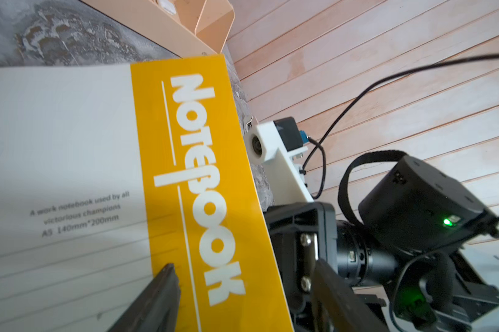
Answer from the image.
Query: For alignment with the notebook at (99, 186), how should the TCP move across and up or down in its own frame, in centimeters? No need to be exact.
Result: 7 centimeters left, 3 centimeters up.
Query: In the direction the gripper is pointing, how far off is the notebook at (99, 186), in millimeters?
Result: Approximately 19 millimeters.
